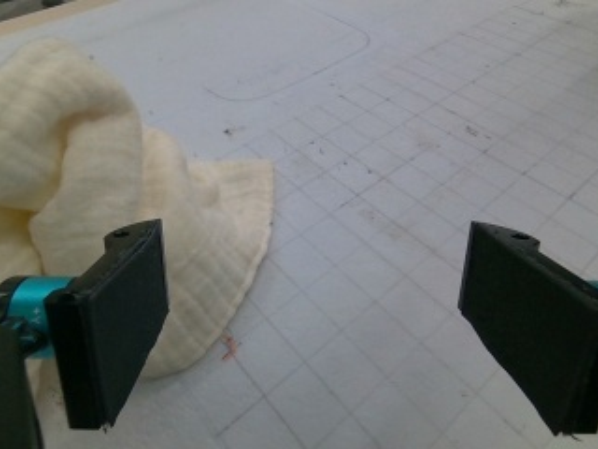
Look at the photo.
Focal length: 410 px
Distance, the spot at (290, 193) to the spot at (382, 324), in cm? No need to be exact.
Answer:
8 cm.
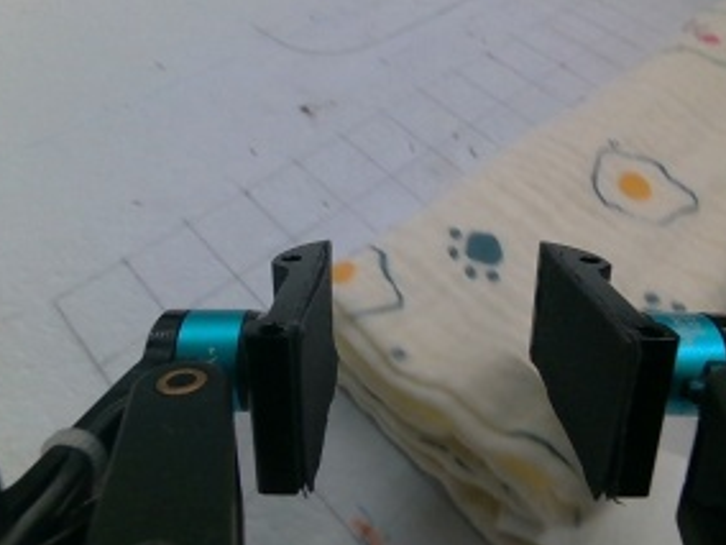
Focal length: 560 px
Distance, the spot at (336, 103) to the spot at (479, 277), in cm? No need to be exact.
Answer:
10 cm.
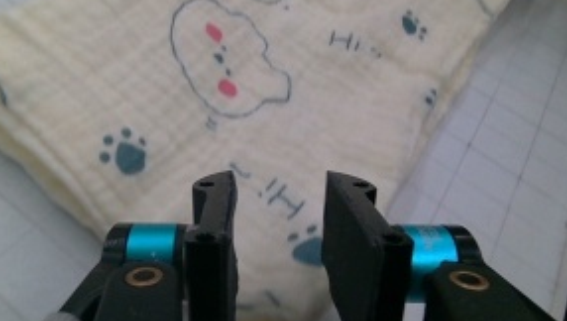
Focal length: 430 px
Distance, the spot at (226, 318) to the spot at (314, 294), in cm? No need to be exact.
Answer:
3 cm.
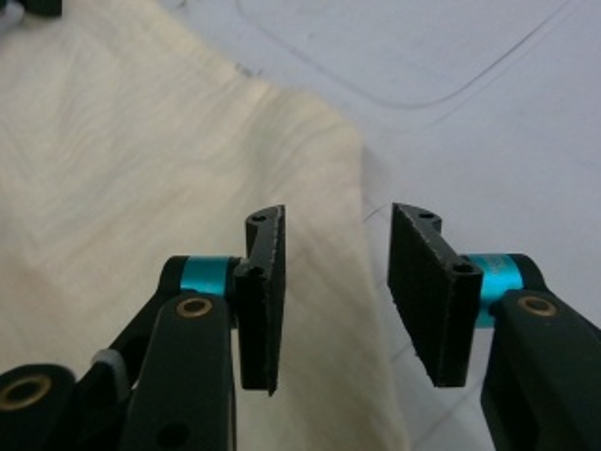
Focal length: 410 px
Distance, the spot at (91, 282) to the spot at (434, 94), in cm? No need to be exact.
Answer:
15 cm.
